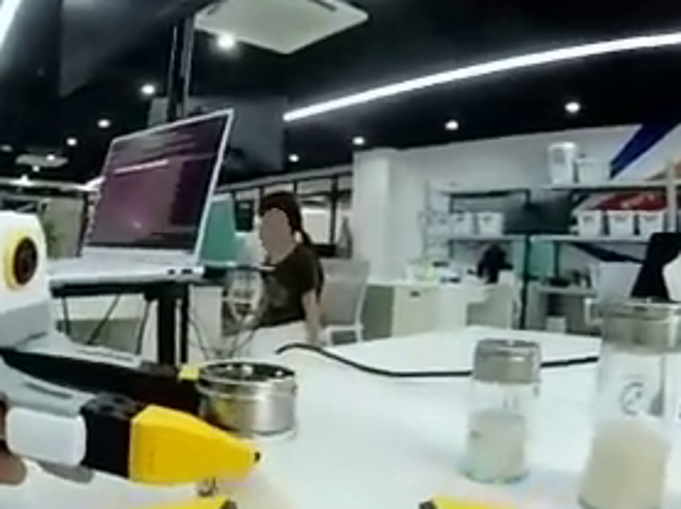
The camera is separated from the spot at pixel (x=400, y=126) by 231.3 inches.
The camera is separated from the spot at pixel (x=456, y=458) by 13.8 inches.
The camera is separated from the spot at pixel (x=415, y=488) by 11.8 inches.
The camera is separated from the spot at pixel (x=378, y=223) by 228.6 inches.
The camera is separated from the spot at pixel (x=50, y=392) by 6.9 inches.
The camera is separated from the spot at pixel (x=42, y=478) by 10.2 inches.
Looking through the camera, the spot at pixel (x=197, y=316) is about 87.3 inches away.
